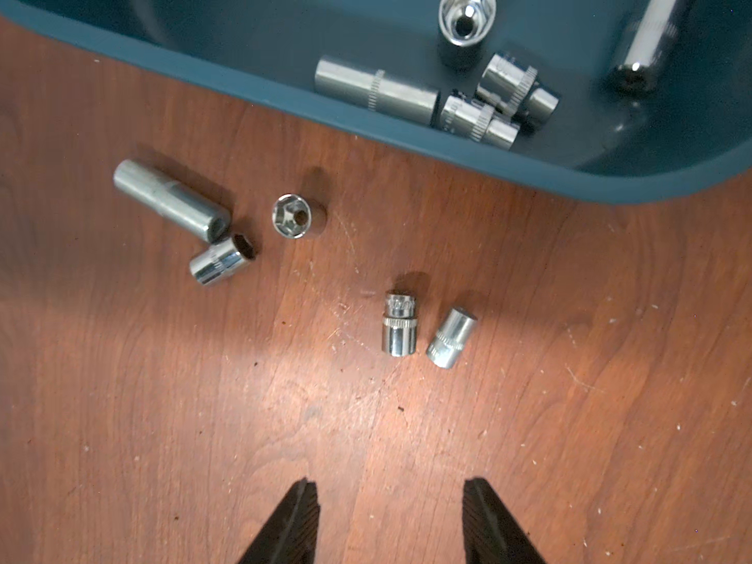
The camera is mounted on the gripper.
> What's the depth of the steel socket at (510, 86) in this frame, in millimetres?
126
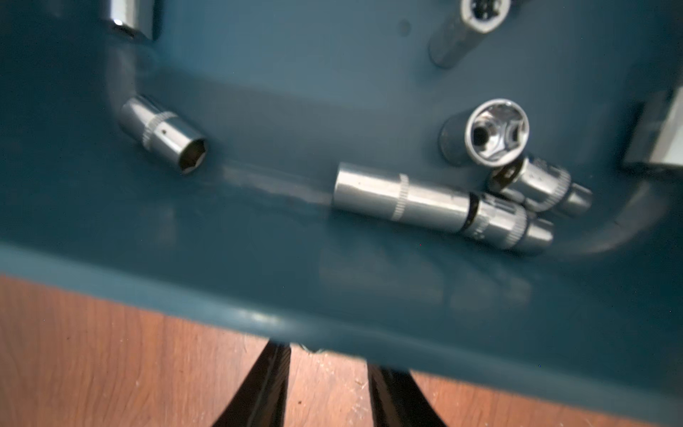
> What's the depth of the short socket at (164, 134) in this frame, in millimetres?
90
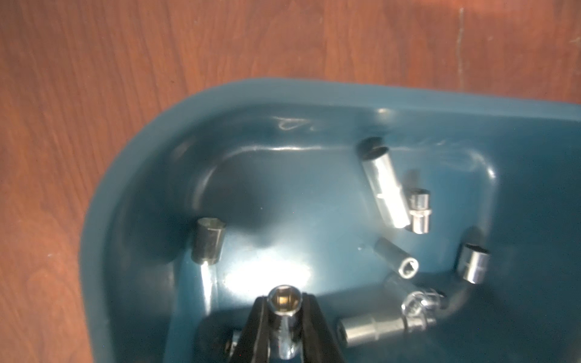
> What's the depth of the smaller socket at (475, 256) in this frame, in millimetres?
158
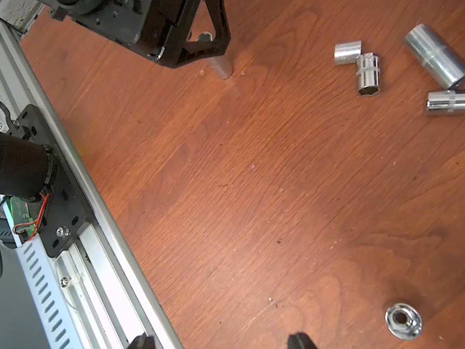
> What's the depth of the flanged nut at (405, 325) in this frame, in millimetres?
180
